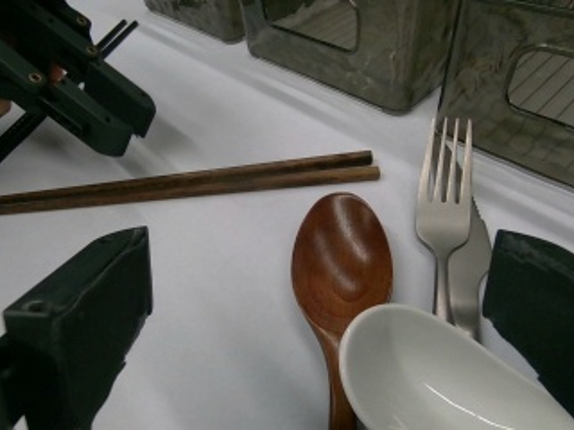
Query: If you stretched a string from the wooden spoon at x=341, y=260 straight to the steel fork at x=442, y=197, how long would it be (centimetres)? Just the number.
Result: 6.5
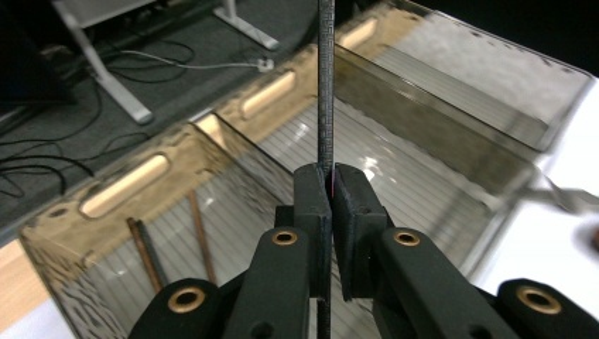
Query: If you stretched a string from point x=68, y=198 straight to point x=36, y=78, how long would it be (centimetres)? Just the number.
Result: 119.5
